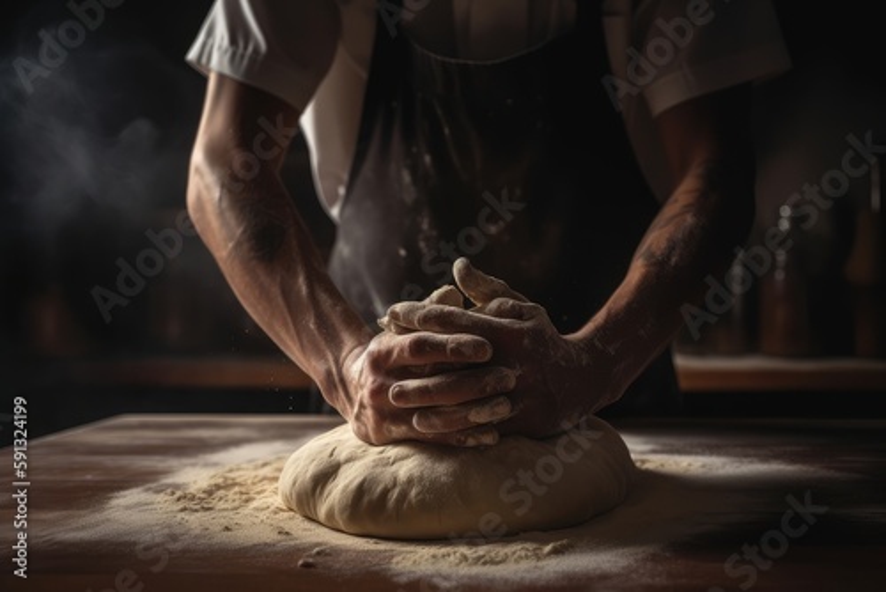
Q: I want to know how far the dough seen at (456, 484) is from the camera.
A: 105.6 cm
